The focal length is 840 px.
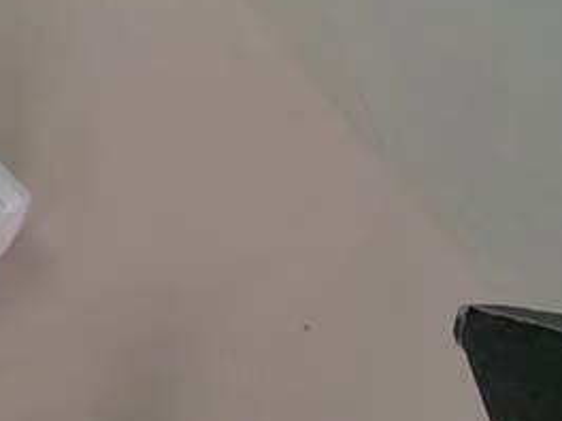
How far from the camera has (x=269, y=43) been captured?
37.2cm

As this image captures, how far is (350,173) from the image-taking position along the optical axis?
35.3 centimetres

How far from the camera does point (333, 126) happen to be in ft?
1.194

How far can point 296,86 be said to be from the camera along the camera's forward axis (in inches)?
14.43
